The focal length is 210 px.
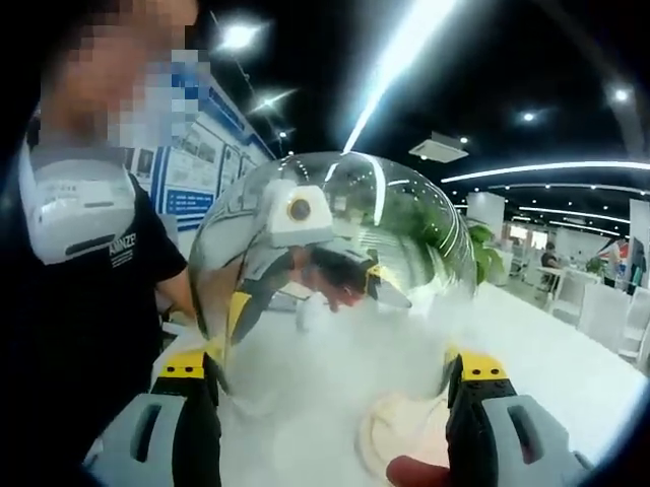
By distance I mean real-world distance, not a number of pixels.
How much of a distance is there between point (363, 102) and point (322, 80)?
711 mm

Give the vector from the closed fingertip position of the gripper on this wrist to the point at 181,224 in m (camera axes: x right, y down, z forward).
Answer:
(-1.578, -0.310, 1.662)

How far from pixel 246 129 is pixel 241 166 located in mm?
693

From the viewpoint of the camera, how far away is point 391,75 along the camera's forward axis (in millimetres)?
1756

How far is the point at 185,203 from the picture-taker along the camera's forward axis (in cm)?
182.3

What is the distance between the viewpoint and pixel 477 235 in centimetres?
40.1

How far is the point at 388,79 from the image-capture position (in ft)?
6.055

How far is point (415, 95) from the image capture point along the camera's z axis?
7.181ft

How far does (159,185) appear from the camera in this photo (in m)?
1.342

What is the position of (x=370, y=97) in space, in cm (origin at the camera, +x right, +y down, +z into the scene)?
(47.8, -201.0, 230.0)

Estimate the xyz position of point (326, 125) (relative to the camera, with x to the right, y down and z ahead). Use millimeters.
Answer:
(-139, -2297, 3496)

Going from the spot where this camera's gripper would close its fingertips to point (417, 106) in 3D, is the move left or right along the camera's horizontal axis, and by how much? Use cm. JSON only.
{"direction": "right", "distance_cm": 119.3}

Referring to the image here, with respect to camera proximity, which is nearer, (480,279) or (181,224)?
(480,279)

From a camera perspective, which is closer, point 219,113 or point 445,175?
point 219,113

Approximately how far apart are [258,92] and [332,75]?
1251 millimetres

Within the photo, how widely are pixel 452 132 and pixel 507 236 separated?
3085mm

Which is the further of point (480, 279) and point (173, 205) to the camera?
point (173, 205)

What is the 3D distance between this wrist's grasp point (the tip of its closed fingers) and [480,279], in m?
0.414

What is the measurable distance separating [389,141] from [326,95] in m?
1.717

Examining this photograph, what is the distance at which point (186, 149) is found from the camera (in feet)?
5.348

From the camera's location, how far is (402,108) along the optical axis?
2.575 meters

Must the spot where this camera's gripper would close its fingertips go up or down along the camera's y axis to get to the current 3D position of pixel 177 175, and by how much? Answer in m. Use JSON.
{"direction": "up", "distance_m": 0.778}

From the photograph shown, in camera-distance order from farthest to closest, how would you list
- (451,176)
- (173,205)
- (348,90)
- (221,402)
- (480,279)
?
(451,176)
(348,90)
(173,205)
(480,279)
(221,402)

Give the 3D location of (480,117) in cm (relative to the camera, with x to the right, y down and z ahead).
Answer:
(209.4, -189.1, 208.7)

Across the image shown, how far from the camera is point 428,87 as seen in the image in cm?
193.7

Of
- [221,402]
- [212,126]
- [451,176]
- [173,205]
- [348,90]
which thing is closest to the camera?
[221,402]

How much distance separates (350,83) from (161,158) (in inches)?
93.35
